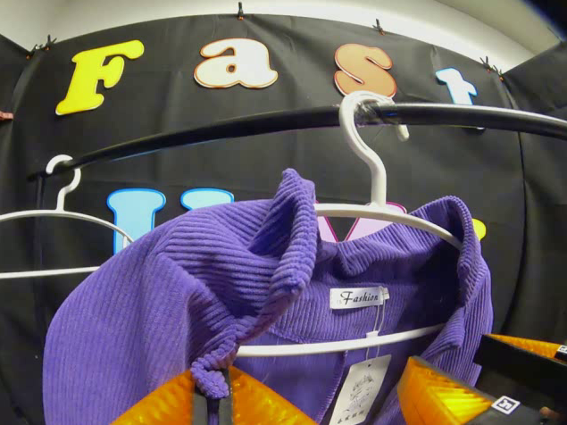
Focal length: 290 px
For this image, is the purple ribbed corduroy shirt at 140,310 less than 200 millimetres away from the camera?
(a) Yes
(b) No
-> a
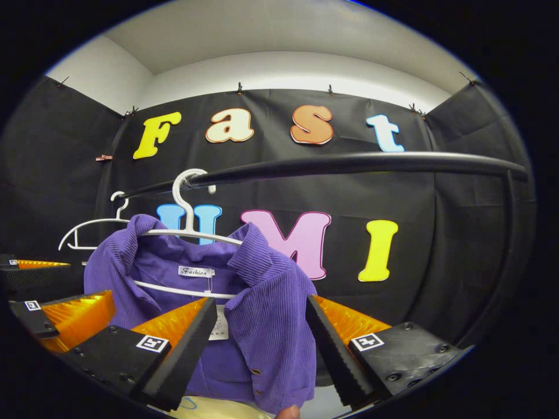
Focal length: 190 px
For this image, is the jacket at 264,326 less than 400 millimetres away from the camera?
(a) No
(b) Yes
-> b
